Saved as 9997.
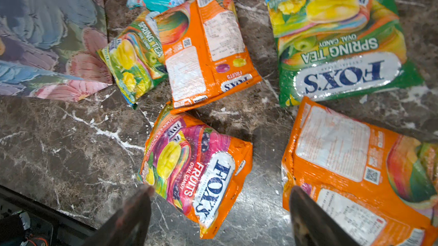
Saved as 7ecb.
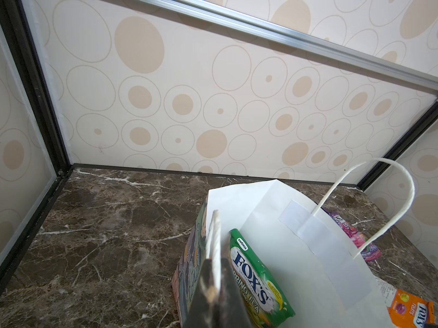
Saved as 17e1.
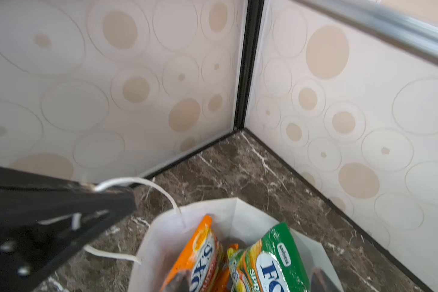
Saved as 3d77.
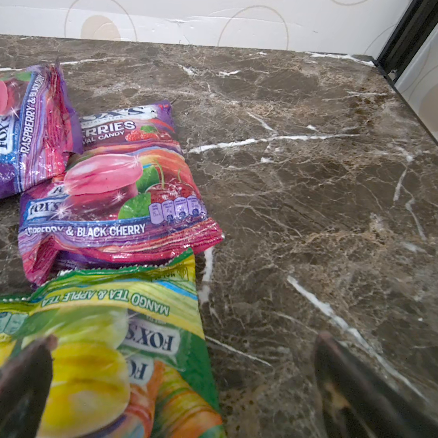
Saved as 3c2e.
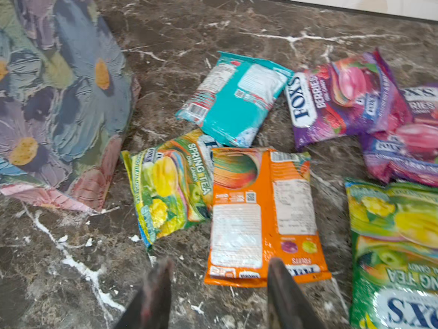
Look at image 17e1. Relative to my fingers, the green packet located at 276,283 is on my right.
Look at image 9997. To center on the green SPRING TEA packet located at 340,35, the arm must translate right.
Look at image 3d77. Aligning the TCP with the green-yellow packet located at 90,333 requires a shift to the left.
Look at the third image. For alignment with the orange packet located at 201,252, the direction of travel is left.
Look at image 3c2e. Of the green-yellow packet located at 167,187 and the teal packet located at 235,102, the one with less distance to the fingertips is the green-yellow packet.
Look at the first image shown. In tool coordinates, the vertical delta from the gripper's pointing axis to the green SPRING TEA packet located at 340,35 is 62 mm up.
